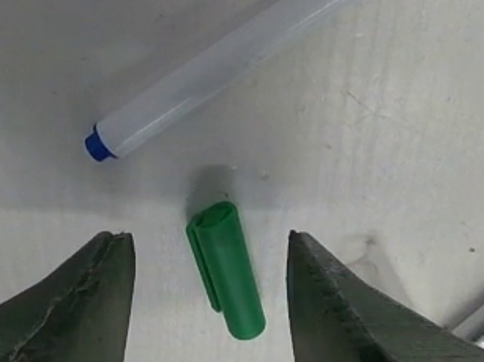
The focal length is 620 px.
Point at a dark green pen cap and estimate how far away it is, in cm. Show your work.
Pixel: (226, 269)
Edges: (200, 279), (252, 266)
Span in the image = √((252 - 200)² + (279 - 266)²) = 54 px
Real span ≈ 1.5 cm
Depth = focal length × real span / span in the image = 620 × 1.5 / 54 = 17.2 cm
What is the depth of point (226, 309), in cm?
17.0
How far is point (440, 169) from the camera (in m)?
0.16
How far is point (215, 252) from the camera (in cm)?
15.9
